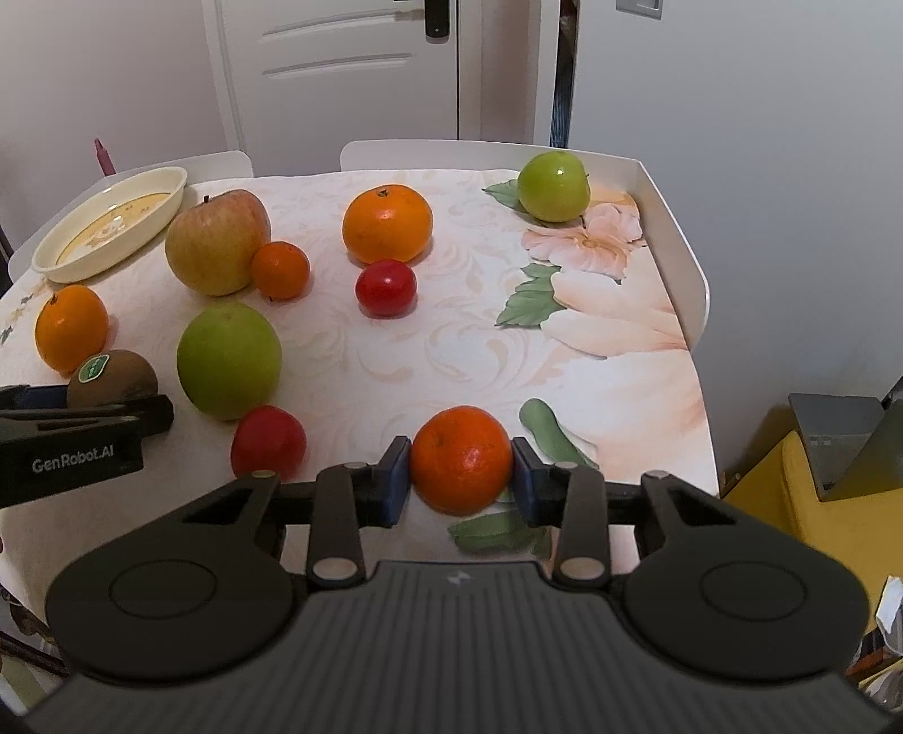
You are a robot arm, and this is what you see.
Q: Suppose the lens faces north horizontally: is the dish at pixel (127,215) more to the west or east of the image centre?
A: west
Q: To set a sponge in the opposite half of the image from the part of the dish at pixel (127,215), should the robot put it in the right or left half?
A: right
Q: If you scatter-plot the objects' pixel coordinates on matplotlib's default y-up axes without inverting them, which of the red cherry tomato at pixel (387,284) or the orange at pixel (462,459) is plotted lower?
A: the red cherry tomato
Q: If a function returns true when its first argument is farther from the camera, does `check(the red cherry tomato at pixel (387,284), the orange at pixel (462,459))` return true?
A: yes
